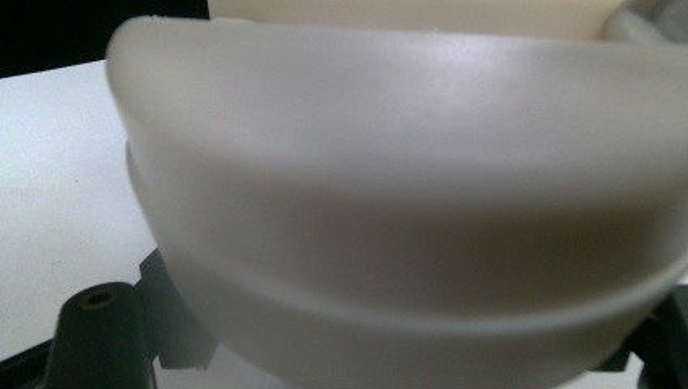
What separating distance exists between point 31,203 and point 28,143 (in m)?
0.07

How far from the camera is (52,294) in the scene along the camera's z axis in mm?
144

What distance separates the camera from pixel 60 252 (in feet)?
0.53

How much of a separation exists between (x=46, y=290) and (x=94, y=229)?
0.121ft

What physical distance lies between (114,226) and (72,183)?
0.174 feet

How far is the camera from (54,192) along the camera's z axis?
0.20 m

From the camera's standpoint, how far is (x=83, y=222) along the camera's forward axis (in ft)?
0.58

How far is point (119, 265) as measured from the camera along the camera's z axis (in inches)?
6.21

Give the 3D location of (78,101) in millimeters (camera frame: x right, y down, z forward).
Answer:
(-217, -76, 287)

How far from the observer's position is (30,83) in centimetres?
31.3

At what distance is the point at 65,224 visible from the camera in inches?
6.93

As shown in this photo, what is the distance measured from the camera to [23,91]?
29.8 cm

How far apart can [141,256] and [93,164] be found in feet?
0.32

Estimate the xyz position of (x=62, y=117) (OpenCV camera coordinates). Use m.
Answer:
(-0.212, -0.058, 0.264)

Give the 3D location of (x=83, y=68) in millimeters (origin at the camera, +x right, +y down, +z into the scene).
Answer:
(-259, -125, 349)

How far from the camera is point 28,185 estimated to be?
0.20 metres

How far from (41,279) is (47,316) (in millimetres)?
23
